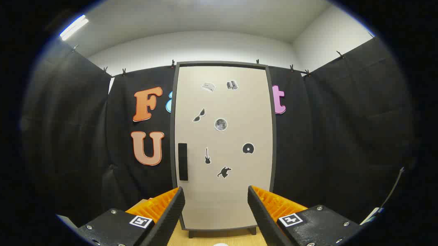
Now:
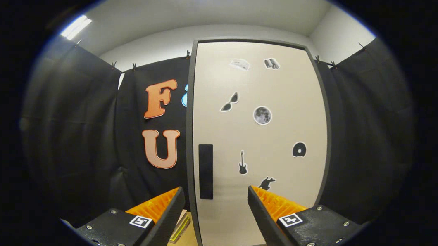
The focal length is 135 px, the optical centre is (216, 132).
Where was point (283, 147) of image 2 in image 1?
[235, 146]
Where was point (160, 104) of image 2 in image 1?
[147, 109]
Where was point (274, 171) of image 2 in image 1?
[229, 162]
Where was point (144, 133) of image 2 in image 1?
[132, 134]
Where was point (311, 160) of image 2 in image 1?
[258, 156]
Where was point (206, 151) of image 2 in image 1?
[182, 148]
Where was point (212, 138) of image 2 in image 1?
[186, 140]
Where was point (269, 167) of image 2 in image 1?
[226, 159]
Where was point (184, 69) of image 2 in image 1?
[169, 77]
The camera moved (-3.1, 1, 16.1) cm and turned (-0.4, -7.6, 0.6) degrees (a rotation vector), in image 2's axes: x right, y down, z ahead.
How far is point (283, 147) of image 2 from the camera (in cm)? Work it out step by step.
Match in image 1: (235, 146)
Lens distortion: too large to triangulate
Estimated depth ≈ 29.4 cm
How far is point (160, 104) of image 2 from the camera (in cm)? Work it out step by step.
Match in image 1: (147, 109)
Lens distortion: too large to triangulate
Estimated depth ≈ 90.2 cm
